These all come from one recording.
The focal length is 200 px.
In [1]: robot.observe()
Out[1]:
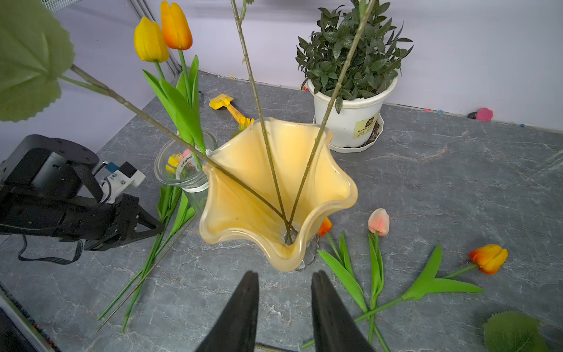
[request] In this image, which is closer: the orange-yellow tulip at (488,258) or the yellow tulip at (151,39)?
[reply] The yellow tulip
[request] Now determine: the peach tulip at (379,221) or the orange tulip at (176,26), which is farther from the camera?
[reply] The peach tulip
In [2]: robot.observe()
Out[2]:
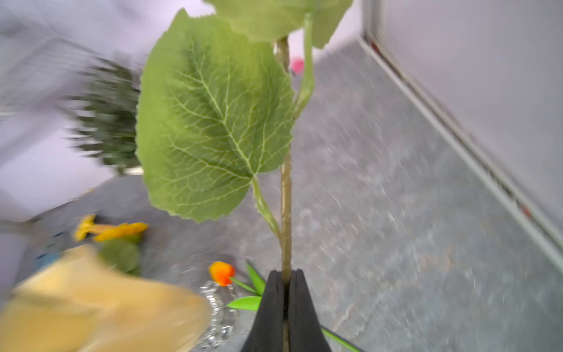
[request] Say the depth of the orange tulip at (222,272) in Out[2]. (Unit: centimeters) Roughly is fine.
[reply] Approx. 33 centimetres
